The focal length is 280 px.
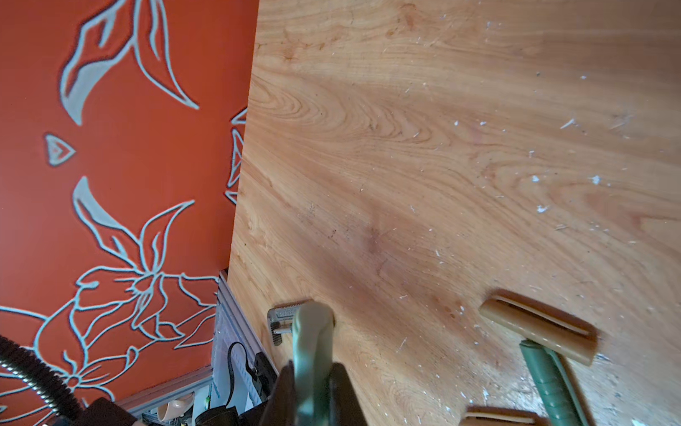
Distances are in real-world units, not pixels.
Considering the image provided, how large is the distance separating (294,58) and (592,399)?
0.40 metres

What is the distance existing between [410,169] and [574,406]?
0.578ft

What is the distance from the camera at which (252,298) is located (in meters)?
0.50

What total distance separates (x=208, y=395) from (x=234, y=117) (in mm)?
699

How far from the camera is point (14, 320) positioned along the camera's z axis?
400 mm

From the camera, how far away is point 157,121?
0.43 meters

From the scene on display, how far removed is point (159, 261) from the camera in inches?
20.42

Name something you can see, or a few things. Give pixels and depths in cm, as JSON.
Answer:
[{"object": "pale green pen cap", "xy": [312, 344], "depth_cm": 7.9}]

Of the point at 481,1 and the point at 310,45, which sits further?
the point at 310,45

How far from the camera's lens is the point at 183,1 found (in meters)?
0.40

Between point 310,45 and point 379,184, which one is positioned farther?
point 310,45

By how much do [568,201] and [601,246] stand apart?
0.03 m

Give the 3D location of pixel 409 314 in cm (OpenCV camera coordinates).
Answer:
(6.0, 8.6, 25.9)

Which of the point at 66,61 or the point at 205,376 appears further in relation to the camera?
the point at 205,376

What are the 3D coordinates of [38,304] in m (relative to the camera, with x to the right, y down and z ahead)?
(-0.499, 0.142, 0.414)

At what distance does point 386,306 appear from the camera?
0.910ft

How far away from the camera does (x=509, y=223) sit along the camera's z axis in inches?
7.86

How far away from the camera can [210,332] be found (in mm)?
677
